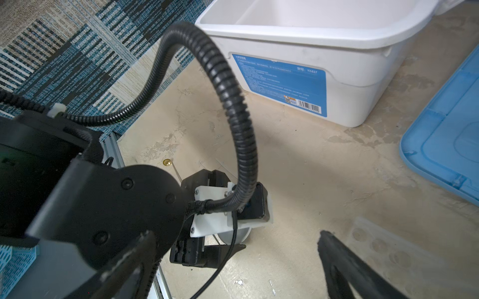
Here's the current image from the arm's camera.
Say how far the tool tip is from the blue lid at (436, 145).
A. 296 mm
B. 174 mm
A. 296 mm

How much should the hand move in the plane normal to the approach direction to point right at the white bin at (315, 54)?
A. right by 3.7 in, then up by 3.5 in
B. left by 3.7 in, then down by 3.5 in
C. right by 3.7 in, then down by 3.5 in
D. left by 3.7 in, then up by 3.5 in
A. right by 3.7 in, then up by 3.5 in

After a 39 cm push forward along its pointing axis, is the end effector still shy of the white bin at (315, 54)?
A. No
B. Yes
A. No

